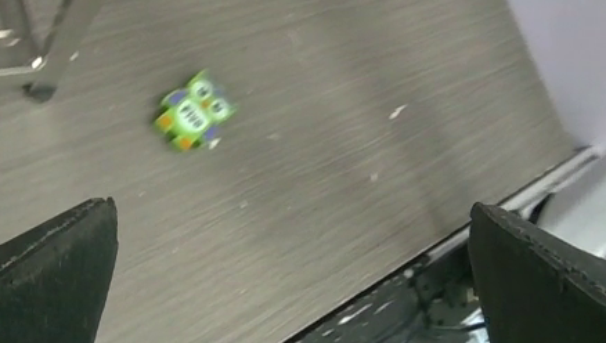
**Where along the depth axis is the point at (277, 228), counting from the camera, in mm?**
The point at (277, 228) lies at roughly 575 millimeters from the camera.

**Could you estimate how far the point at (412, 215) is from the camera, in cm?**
Looking through the camera, the point at (412, 215) is about 66.8 centimeters away.

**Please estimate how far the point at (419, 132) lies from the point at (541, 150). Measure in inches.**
The vector from the point at (419, 132) to the point at (541, 150) has a length of 8.7 inches.

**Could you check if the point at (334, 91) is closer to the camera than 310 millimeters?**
no

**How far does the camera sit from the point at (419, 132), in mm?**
The camera sees the point at (419, 132) at a depth of 699 millimeters.

